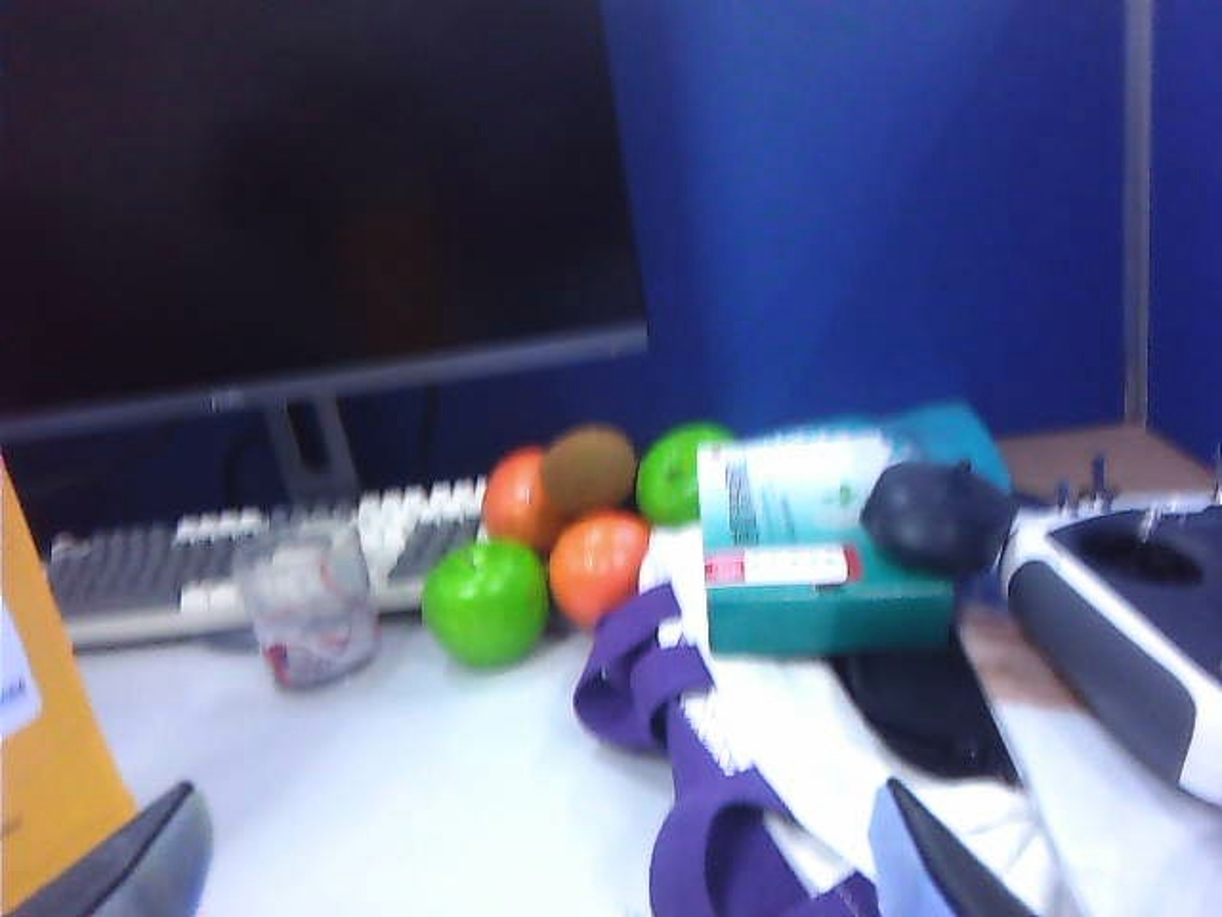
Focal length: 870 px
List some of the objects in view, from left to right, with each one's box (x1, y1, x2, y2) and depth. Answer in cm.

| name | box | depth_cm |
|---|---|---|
| computer monitor | [0, 0, 645, 443] | 58.4 |
| orange box | [0, 464, 136, 913] | 35.0 |
| white keyboard | [46, 478, 485, 648] | 68.3 |
| clear plastic cup | [233, 522, 378, 688] | 54.5 |
| green apple | [422, 539, 548, 667] | 52.6 |
| orange fruit | [481, 445, 565, 554] | 59.1 |
| brown kiwi | [540, 424, 638, 516] | 55.0 |
| orange fruit | [548, 510, 649, 629] | 53.1 |
| purple ribbon | [575, 585, 878, 917] | 31.9 |
| green apple | [636, 422, 733, 525] | 55.4 |
| white cloth | [642, 525, 1058, 915] | 37.4 |
| teal box | [699, 403, 1010, 655] | 39.7 |
| black plastic object | [832, 638, 1018, 783] | 35.9 |
| black plastic object | [861, 462, 1018, 577] | 38.2 |
| white and black device | [1001, 501, 1222, 804] | 32.7 |

